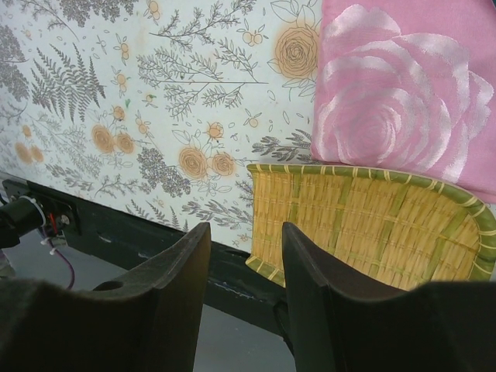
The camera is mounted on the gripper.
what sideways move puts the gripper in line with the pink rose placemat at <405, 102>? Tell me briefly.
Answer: Around 12.0 cm to the right.
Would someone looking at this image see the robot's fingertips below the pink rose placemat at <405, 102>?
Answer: Yes.
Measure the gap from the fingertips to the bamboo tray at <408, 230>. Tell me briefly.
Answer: 19.3 cm, roughly.
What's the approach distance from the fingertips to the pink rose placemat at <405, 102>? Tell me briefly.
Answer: The pink rose placemat at <405, 102>: 11.7 cm.
